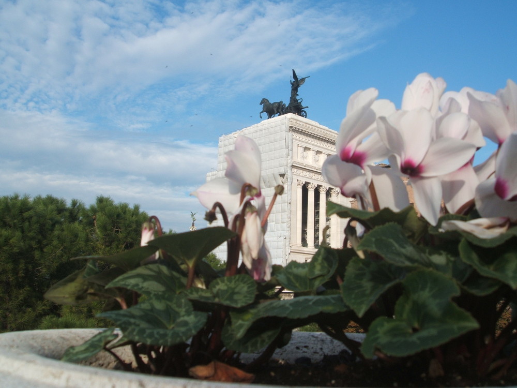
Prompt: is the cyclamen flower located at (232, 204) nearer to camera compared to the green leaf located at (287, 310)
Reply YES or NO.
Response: NO

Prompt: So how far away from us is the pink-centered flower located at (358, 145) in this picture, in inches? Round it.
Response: Looking through the camera, the pink-centered flower located at (358, 145) is about 17in away.

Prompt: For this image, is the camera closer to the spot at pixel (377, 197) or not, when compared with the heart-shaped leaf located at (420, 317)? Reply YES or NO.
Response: NO

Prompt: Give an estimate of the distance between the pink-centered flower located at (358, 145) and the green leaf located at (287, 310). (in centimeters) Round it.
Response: The Euclidean distance from the pink-centered flower located at (358, 145) to the green leaf located at (287, 310) measures 10cm.

